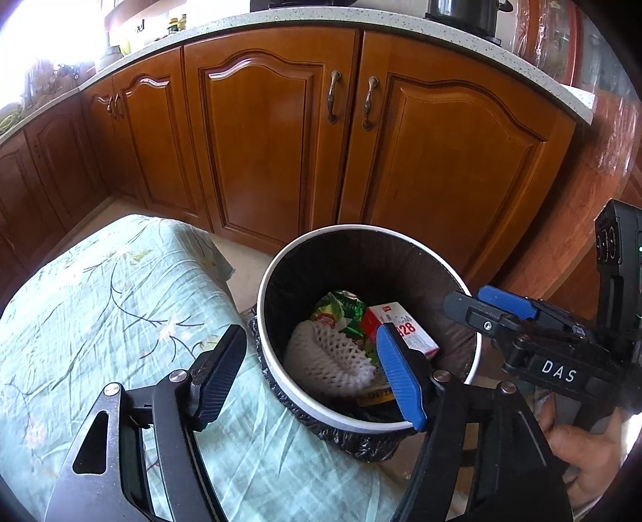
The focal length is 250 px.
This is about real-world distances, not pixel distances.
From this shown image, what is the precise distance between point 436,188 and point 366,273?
303mm

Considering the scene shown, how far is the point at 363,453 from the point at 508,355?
0.393ft

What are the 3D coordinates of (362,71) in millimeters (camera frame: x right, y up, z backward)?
(98, 351, -345)

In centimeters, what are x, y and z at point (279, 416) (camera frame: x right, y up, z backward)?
(-2.1, -11.0, -15.3)

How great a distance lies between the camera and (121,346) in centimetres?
17.6

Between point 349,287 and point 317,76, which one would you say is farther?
point 317,76

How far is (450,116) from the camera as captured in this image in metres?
0.335

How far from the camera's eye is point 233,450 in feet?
0.442

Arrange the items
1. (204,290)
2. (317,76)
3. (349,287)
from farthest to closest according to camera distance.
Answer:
(317,76)
(349,287)
(204,290)

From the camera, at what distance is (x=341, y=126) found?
1.433 ft

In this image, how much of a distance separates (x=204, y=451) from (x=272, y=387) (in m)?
0.076

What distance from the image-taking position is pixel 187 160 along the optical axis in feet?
2.203

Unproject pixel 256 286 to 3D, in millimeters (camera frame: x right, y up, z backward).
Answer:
(-169, -72, -790)

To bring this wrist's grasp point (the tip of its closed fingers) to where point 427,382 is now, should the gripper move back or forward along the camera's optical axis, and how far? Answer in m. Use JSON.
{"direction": "back", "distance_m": 0.059}

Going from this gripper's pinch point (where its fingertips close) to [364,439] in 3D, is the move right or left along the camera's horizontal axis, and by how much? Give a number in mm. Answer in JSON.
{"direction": "right", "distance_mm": 40}

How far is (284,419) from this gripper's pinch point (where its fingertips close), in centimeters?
8.1

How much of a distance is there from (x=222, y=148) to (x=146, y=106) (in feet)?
1.205

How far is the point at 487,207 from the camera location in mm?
415

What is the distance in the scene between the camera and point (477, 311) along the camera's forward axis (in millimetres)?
121

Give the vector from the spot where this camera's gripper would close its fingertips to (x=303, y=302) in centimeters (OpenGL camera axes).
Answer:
(-0.5, -0.8, -14.4)

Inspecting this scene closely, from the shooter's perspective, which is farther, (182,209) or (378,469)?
(182,209)

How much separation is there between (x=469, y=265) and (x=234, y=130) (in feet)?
2.238

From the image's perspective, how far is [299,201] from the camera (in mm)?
623

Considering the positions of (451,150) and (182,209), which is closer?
(451,150)

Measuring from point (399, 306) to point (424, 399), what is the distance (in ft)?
0.729

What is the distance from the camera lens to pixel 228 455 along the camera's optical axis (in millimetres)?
131

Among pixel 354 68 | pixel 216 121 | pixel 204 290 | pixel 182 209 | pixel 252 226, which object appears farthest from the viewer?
pixel 182 209
